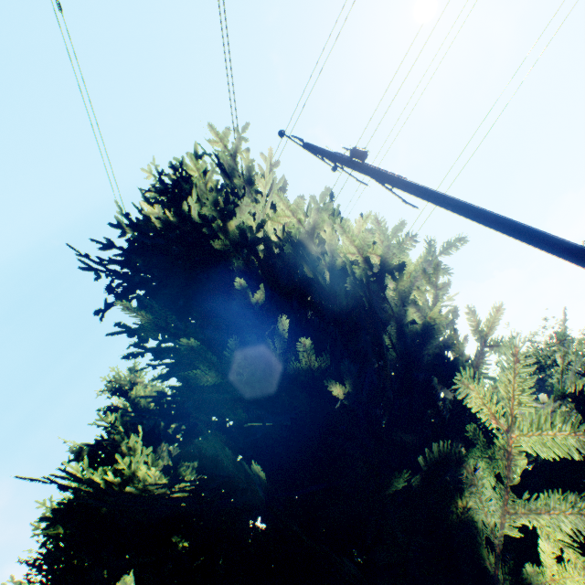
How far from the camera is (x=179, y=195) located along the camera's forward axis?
18.4ft

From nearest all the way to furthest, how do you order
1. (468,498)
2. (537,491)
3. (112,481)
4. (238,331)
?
(468,498)
(537,491)
(238,331)
(112,481)

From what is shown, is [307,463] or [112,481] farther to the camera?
[112,481]

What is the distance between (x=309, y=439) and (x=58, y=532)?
6142mm

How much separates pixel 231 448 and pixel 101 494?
89cm

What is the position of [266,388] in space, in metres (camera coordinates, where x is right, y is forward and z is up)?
(-0.17, 1.92, -0.63)

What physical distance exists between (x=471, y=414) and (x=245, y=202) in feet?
10.3

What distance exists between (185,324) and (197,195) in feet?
10.6

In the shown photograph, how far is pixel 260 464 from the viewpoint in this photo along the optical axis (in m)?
1.99

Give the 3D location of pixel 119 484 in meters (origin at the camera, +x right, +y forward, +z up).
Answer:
(-3.16, 5.34, -3.51)

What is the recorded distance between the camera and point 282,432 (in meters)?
2.12

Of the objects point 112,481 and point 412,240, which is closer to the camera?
point 412,240

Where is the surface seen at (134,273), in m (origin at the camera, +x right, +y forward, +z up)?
(-2.23, 4.14, 0.27)

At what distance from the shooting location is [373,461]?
1.84 meters

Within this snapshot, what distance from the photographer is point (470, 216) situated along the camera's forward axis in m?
4.31

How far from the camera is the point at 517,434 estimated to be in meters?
1.12

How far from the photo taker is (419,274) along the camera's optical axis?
2357mm

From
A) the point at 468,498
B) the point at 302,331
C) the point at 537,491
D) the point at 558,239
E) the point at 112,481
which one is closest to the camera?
the point at 468,498

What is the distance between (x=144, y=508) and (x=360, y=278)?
187 cm

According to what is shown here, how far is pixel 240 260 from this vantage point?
9.68ft

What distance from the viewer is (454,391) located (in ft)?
7.16

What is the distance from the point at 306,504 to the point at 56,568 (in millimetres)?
6247

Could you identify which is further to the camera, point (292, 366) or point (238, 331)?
point (238, 331)
